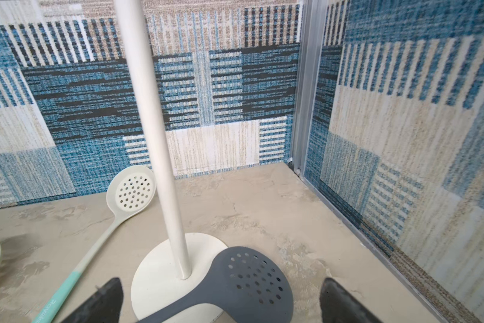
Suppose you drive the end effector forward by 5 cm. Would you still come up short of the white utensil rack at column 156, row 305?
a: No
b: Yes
b

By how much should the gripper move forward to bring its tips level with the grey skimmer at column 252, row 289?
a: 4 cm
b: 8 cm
b

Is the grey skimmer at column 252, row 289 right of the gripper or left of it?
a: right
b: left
a

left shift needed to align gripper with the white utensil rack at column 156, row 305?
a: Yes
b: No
a

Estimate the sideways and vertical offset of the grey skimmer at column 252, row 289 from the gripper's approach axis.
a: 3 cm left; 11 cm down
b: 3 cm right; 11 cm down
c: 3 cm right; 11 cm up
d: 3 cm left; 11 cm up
b

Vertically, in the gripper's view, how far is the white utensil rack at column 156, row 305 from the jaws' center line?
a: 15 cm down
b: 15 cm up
a

